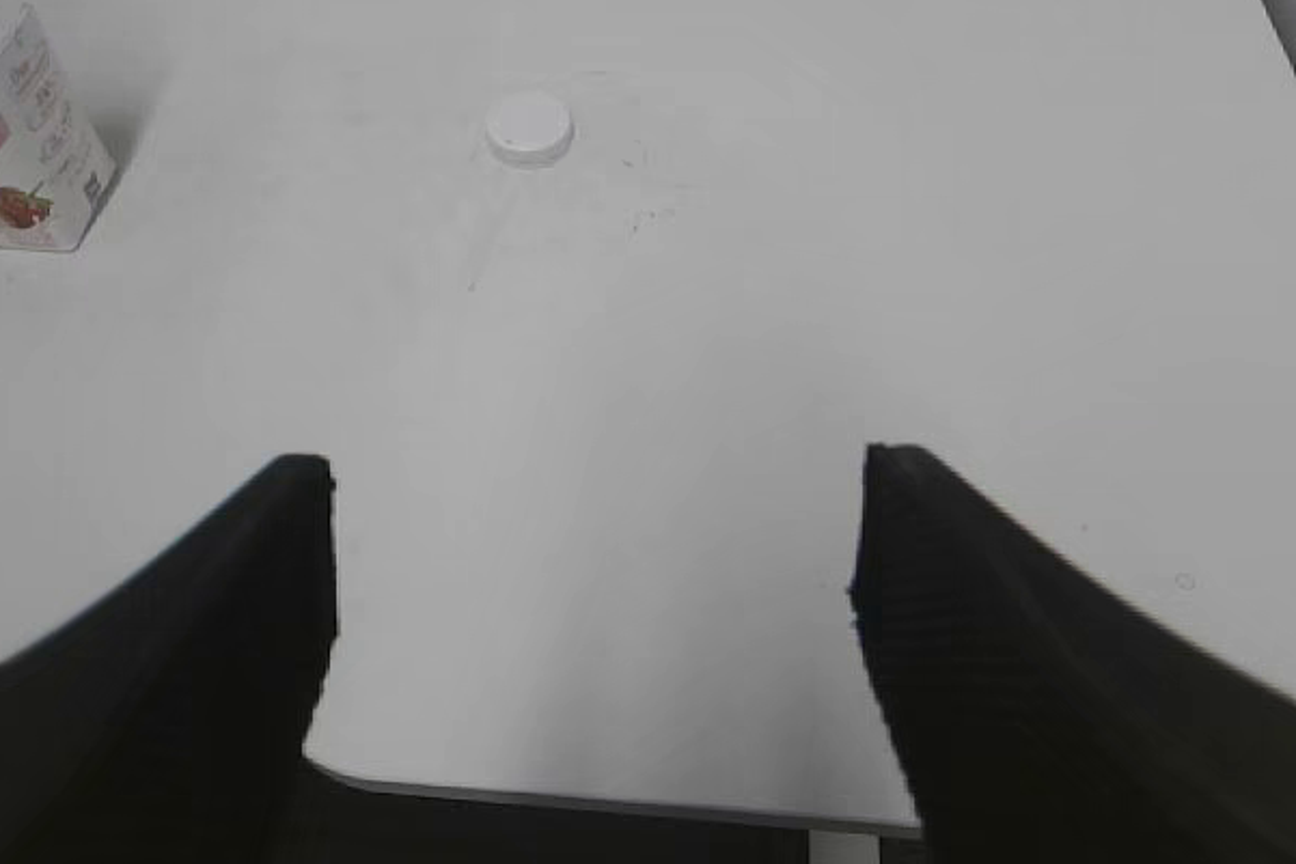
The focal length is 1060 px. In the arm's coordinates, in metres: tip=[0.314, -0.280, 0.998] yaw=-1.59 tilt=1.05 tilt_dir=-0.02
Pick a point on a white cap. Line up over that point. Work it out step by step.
White cap: pixel (531, 121)
Spot straight below the gripper: (589, 862)
Offset right in the image ≈ -0.025 m
Offset up in the image ≈ 0.306 m
Image right, in the arm's axes = (cos(yaw), sin(yaw)) = (cos(-1.59), sin(-1.59)) = (-0.019, -1.000)
Image up, in the arm's axes = (-sin(yaw), cos(yaw)) = (1.000, -0.019)
Move = offset right × image right + offset up × image up = -0.025 × (-0.019, -1.000) + 0.306 × (1.000, -0.019) = (0.306, 0.019) m
Target = tip + move = (0.314, -0.280) + (0.306, 0.019) = (0.620, -0.261) m
Distance to move = √(0.306² + 0.019²) = 0.307 m
Lined up to begin with (within 0.02 m)? 0.307 ≥ 0.02, so no
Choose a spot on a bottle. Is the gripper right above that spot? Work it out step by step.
Bottle: pixel (14, 169)
Spot straight below the gripper: (589, 862)
Offset right in the image ≈ -0.222 m
Offset up in the image ≈ 0.240 m
Image right, in the arm's axes = (cos(yaw), sin(yaw)) = (cos(-1.59), sin(-1.59)) = (-0.019, -1.000)
Image up, in the arm's axes = (-sin(yaw), cos(yaw)) = (1.000, -0.019)
Move = offset right × image right + offset up × image up = -0.222 × (-0.019, -1.000) + 0.240 × (1.000, -0.019) = (0.244, 0.217) m
Target = tip + move = (0.314, -0.280) + (0.244, 0.217) = (0.558, -0.063) m
Distance to move = √(0.244² + 0.217²) = 0.327 m
Lined up (within 0.02 m)? 0.327 ≥ 0.02, so no
